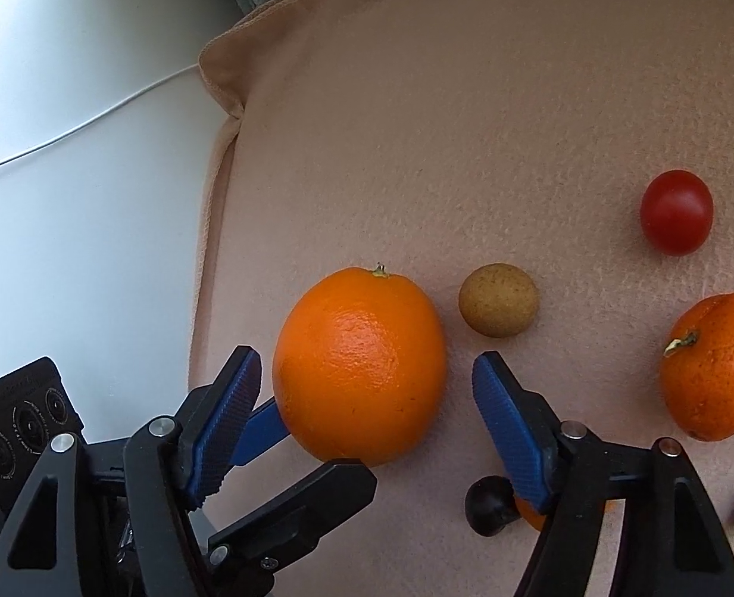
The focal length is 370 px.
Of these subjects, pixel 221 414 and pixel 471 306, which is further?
pixel 471 306

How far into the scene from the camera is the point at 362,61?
15.6 cm

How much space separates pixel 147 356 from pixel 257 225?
5.31 inches

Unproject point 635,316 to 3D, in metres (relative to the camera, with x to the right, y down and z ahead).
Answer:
(0.084, 0.008, 0.092)

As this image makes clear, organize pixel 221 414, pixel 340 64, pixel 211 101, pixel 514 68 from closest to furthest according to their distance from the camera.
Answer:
pixel 221 414, pixel 514 68, pixel 340 64, pixel 211 101

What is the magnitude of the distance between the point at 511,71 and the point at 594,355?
0.350 ft

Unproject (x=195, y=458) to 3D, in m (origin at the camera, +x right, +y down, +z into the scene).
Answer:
(-0.037, 0.036, 0.068)

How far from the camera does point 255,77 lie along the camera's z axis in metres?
0.206

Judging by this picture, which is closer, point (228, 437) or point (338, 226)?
point (228, 437)

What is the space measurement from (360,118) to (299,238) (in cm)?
7.0

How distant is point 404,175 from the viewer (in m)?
0.146

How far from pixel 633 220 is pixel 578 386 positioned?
0.185 feet

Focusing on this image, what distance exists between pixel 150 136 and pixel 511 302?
231mm

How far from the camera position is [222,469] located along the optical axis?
3.12 inches

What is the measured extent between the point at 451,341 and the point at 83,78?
0.818 feet

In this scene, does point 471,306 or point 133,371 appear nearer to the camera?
point 471,306

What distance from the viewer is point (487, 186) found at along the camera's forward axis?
0.404ft

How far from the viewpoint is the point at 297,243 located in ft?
0.623

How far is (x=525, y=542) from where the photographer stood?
11.2 centimetres

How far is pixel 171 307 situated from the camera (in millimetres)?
244

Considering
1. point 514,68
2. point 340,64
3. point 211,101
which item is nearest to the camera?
point 514,68

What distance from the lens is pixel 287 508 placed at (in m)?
0.088

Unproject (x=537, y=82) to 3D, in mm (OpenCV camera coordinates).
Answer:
(63, -77, 106)
